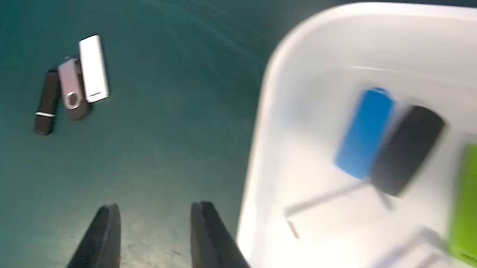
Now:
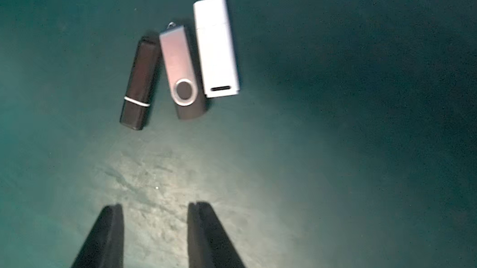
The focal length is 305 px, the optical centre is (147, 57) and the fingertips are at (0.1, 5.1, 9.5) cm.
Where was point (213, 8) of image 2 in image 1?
[91, 43]
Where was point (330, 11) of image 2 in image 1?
[156, 35]
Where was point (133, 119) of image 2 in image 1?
[43, 128]
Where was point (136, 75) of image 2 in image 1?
[44, 96]
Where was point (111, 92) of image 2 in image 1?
[28, 113]
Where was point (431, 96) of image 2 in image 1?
[209, 75]
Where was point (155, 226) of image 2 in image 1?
[58, 206]
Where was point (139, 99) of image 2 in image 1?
[46, 112]
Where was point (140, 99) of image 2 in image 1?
[47, 111]
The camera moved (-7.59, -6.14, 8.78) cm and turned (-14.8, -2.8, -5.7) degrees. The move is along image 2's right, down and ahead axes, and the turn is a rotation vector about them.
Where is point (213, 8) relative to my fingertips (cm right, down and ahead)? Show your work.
In image 1: (91, 43)
Lens distortion: small
With the camera's turn undone = (91, 43) rotated by (14.8, 2.8, 5.7) degrees = (110, -43)
Shift in x = 110 - 213 = -103 px
Pixels from centre = 110 - 147 = -37 px
Depth = (focal length · move right - pixels from centre · move ahead) / shift = (305 · (-7.59) - (-37) · 8.78) / (-103) = (-2314.95 - (-324.86)) / (-103) = -1990.09 / (-103) = 19.3 cm
Right of the camera ≈ 4.2 cm
Down from the camera ≈ -2.9 cm
Offset = (right, down, depth) - fingertips = (4.2, -2.9, 19.3) - (0.1, 5.1, 9.5) = (4.1, -8.0, 9.8) cm
Would closing now pinch that exact spot? no
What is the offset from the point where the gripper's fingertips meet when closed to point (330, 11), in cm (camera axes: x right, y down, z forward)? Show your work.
In image 1: (156, 35)
Lens distortion: small
With the camera's turn undone = (156, 35) rotated by (14.8, 2.8, 5.7) degrees = (178, -46)
Shift in x = 178 - 330 = -152 px
Pixels from centre = 178 - 147 = 31 px
Depth = (focal length · move right - pixels from centre · move ahead) / shift = (305 · (-7.59) - 31 · 8.78) / (-152) = (-2314.95 - 272.18) / (-152) = -2587.13 / (-152) = 17.0 cm
Right of the camera ≈ 10.2 cm
Down from the camera ≈ -2.4 cm
Offset = (right, down, depth) - fingertips = (10.2, -2.4, 17.0) - (0.1, 5.1, 9.5) = (10.1, -7.5, 7.5) cm
Would closing now pinch that exact spot? no
